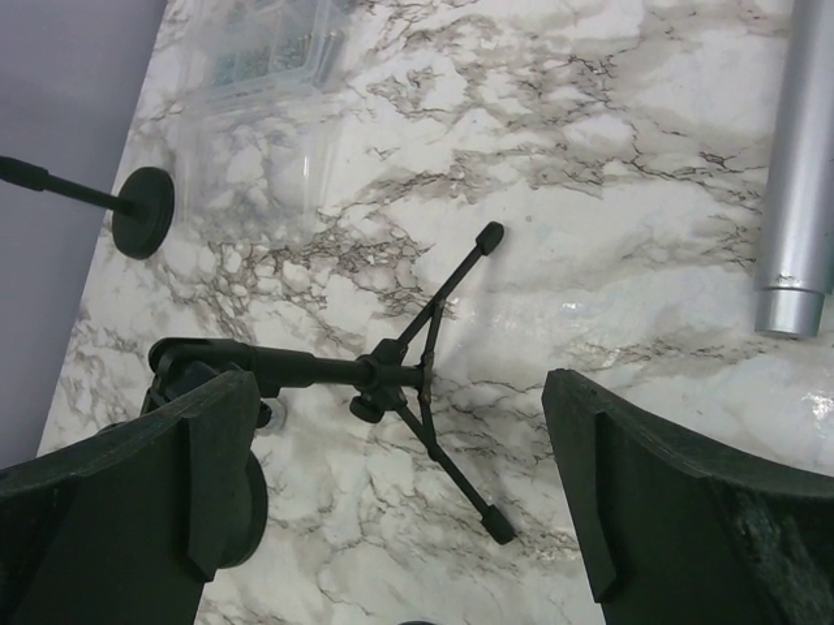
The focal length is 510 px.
Prompt: The small tripod at x=425, y=378 remains still. In the picture, must the silver microphone at x=796, y=181 travel down or up to get to it?
Response: down

Prompt: With respect to the small tripod at x=425, y=378, where is the silver microphone at x=796, y=181 in depth from the camera: closer or farther?
Response: closer

Prompt: Which horizontal direction in the frame leads the silver microphone at x=796, y=181 to the small tripod at x=425, y=378?
Response: left

